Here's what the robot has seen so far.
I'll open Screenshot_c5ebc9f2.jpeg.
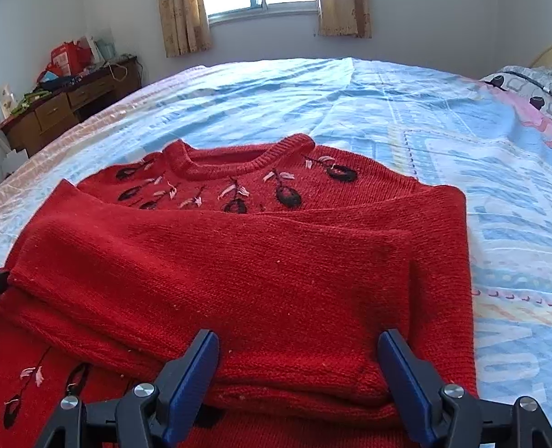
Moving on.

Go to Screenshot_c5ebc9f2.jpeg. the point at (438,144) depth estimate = 28 centimetres
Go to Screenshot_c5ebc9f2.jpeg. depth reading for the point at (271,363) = 10 centimetres
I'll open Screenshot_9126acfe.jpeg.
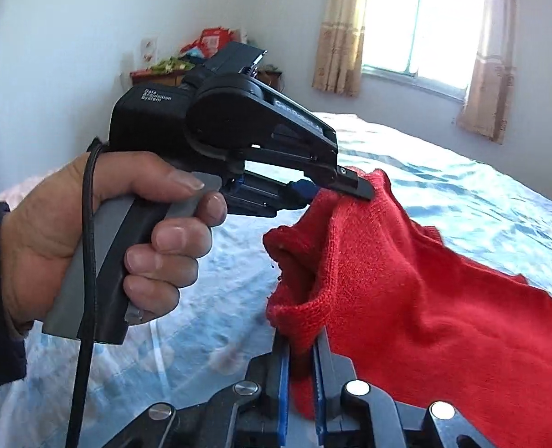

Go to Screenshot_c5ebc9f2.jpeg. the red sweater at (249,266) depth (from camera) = 14 centimetres
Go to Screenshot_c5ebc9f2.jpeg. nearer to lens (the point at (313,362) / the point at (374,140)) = the point at (313,362)
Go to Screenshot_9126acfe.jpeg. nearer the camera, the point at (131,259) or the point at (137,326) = the point at (131,259)
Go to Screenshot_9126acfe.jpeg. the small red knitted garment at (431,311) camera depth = 20 centimetres
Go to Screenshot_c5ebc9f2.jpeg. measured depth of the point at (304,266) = 13 centimetres
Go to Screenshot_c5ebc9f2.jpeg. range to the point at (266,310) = 12 centimetres
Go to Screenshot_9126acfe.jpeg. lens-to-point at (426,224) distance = 35 centimetres
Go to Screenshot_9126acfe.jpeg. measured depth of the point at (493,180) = 74 centimetres
